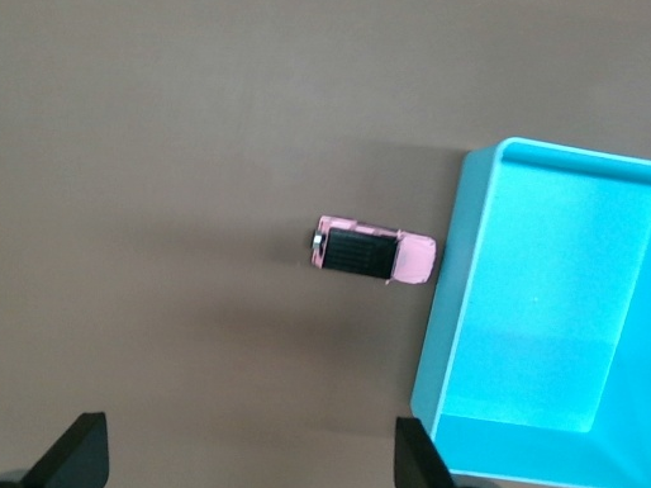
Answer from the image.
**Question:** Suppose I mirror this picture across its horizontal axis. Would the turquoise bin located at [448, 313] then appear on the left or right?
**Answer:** right

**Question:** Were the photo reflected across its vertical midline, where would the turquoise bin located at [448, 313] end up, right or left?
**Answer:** left

